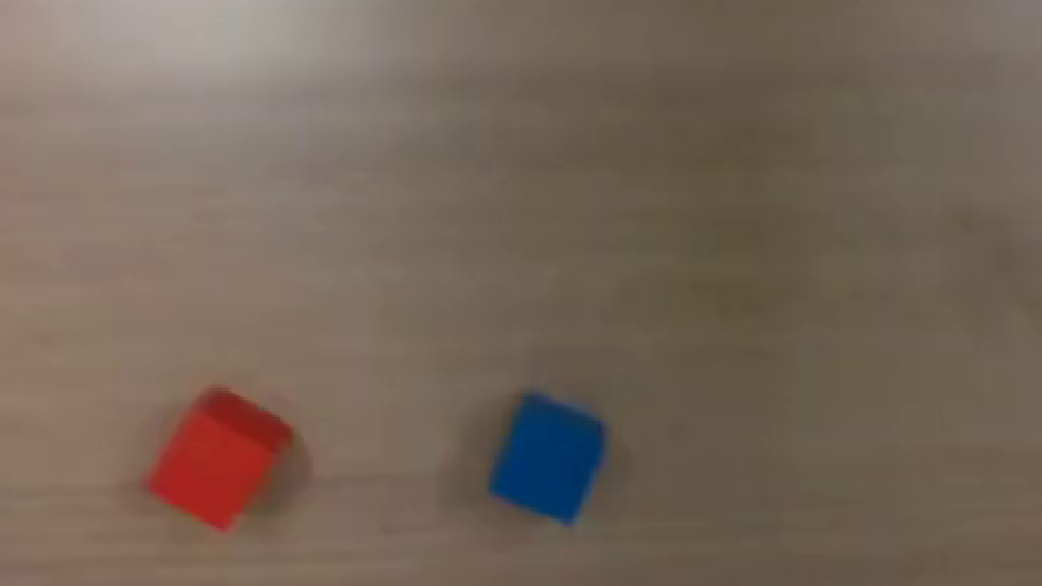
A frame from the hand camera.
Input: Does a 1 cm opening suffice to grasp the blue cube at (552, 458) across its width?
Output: No
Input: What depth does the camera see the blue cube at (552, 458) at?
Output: ~37.1 cm
